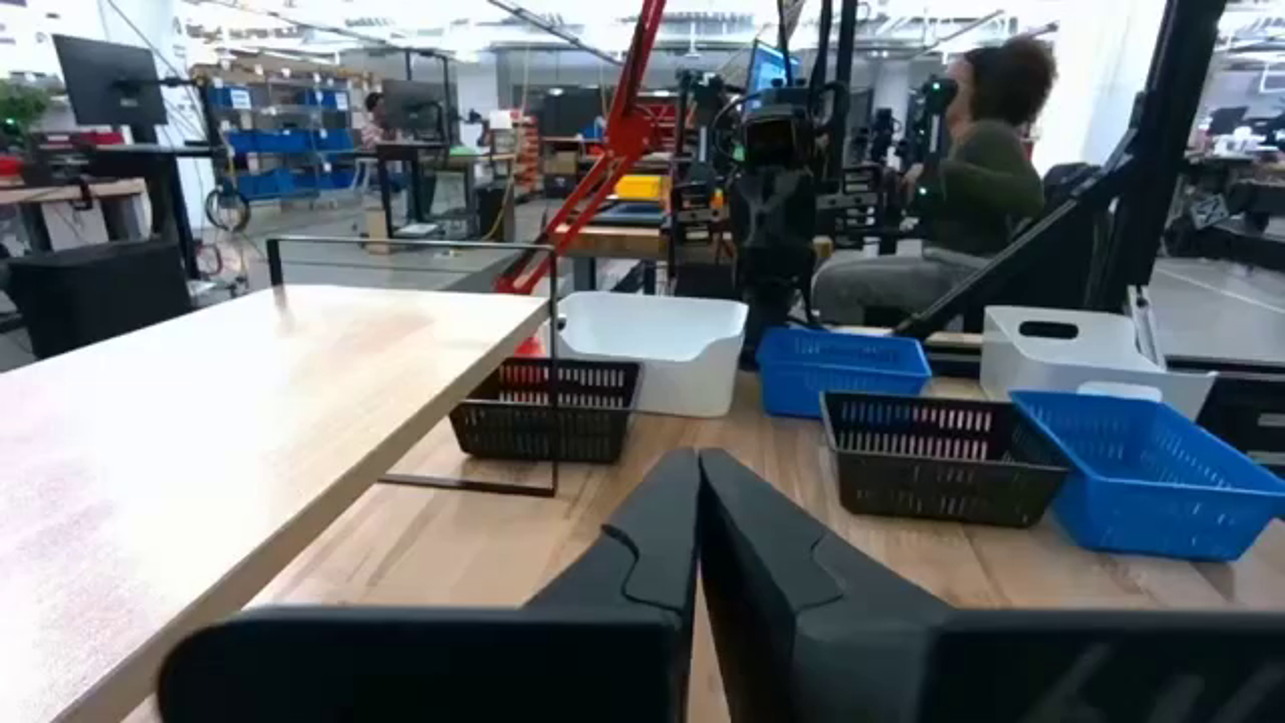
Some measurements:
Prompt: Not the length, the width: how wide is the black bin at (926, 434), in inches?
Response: 5.7 inches

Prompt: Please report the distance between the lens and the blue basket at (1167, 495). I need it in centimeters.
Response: 39.0 centimeters

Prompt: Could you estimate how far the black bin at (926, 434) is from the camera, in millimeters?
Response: 517 millimeters

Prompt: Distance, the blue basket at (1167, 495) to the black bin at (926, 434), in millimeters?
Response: 159 millimeters

